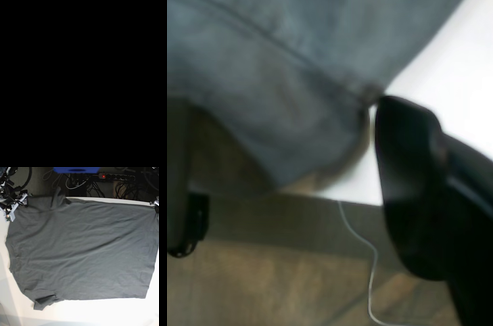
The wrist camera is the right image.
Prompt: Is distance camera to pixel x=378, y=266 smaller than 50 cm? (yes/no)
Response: No.

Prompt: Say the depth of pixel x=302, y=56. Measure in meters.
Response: Roughly 0.109 m.

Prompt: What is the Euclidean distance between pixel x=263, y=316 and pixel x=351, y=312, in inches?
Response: Roughly 9.6 in.

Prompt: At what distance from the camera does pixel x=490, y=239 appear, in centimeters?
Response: Roughly 7.2 cm.

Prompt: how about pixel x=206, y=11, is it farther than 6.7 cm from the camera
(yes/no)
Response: Yes.

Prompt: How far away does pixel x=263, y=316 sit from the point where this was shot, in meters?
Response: Roughly 1.041 m.

